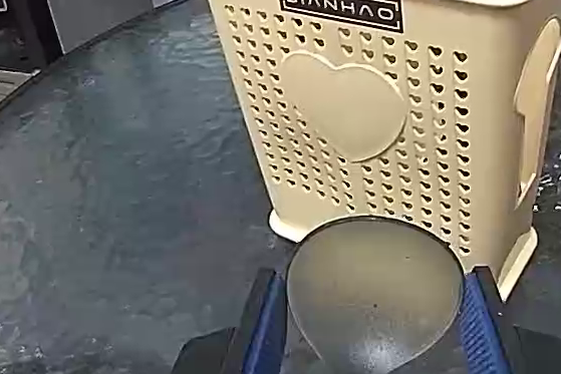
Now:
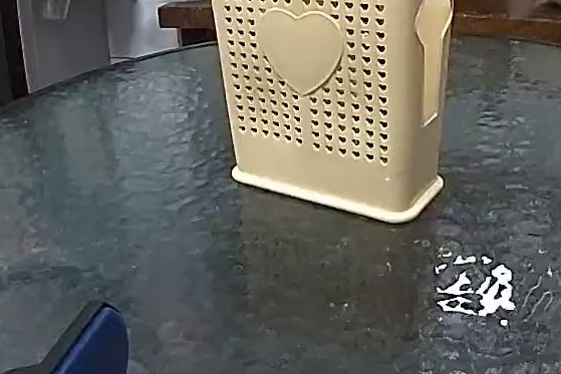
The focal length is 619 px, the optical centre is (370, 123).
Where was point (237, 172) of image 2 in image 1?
[275, 219]
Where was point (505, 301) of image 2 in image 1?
out of view
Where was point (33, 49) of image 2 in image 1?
out of view
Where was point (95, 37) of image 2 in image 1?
out of view
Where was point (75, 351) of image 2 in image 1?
on the gripper
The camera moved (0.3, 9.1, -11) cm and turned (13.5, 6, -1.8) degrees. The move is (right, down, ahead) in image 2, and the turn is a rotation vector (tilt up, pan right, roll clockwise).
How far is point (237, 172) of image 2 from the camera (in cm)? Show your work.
In image 1: (275, 219)
Lens distortion: small
With the camera's turn undone = (275, 219) rotated by (-13.5, -6, 1.8) degrees = (192, 377)
Disparity in y = 377 - 172 = 205 px
Pixels from centre = 377 - 123 = 254 px
Depth = (focal length * move down - pixels from centre * move ahead) / disparity = (619 * 9.1 - 254 * (-11)) / 205 = (5632.9 - (-2794)) / 205 = 8426.9 / 205 = 41.1 cm
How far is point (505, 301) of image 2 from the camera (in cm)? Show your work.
In image 1: out of view, so can't triangulate
Depth: about 28.7 cm
